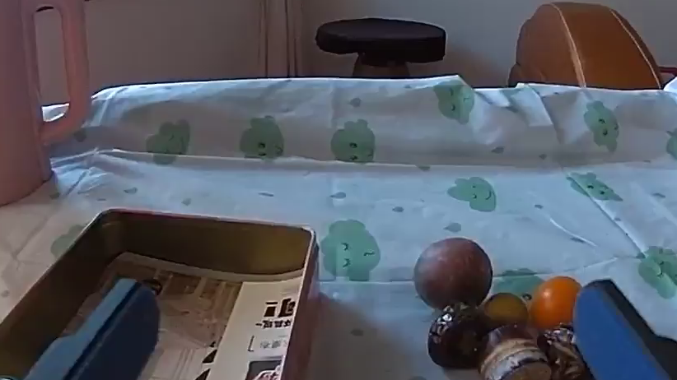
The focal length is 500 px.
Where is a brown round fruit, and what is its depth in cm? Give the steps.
Location: (454, 270)
Endpoints: (414, 277), (490, 269)
Size in pixels = √((490 − 414)² + (277 − 269)²) = 76 px
True size ≈ 4.5 cm
Depth = focal length × true size / size in pixels = 500 × 4.5 / 76 = 29.6 cm
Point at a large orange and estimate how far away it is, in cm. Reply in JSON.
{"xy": [554, 296], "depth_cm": 27.0}
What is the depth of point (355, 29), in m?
2.263
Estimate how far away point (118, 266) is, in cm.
30.9
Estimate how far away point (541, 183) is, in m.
0.470
